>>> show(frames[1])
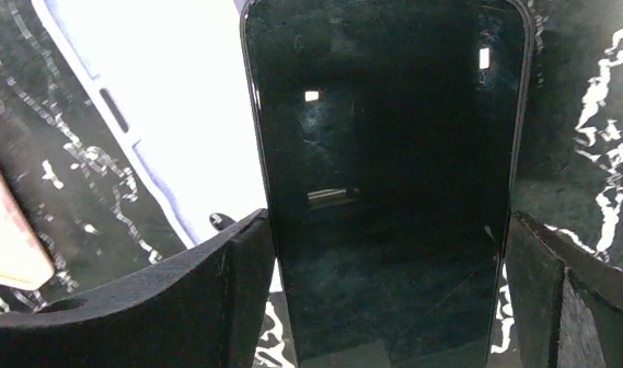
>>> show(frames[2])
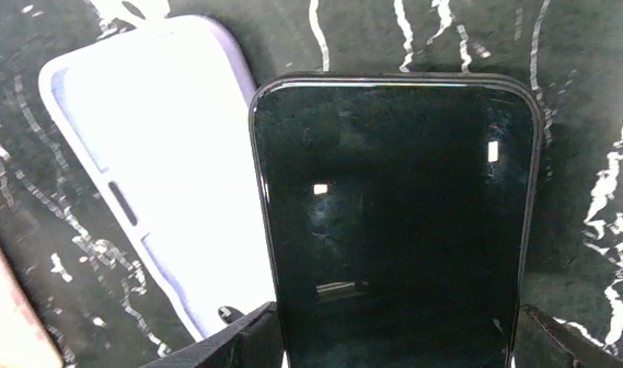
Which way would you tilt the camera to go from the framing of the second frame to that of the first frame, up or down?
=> Down.
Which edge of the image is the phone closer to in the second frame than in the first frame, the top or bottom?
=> Bottom.
